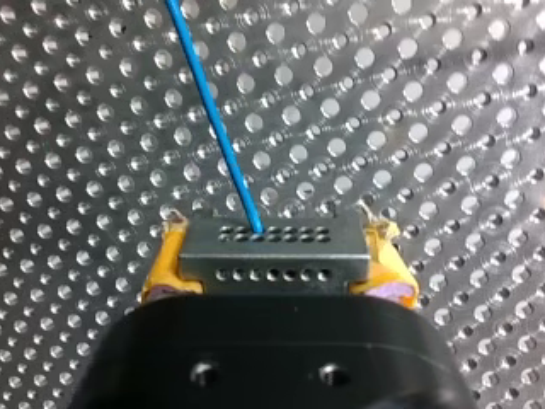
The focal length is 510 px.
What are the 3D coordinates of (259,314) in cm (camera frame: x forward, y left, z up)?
(8.4, 0.2, -1.8)

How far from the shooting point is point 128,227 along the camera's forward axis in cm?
29.7

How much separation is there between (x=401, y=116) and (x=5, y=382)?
1.022ft

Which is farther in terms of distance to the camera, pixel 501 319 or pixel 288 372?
pixel 501 319

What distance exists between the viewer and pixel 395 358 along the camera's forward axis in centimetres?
7.6

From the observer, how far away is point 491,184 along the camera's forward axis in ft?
0.819

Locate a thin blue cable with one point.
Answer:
(217, 128)

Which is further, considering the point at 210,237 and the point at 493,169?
the point at 493,169

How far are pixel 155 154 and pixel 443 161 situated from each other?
0.497ft

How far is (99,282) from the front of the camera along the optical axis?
0.310m

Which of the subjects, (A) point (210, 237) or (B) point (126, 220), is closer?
(A) point (210, 237)

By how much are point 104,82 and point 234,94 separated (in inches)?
2.89

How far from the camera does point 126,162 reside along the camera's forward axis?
28.8cm

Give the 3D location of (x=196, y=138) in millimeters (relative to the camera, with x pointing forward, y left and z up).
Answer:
(276, 41, 35)

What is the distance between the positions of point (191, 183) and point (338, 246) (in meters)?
0.178

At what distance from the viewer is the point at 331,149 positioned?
0.858ft

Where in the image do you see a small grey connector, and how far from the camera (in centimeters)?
[271,247], 11.4 centimeters

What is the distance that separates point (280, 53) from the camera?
256mm

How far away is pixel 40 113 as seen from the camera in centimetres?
29.5
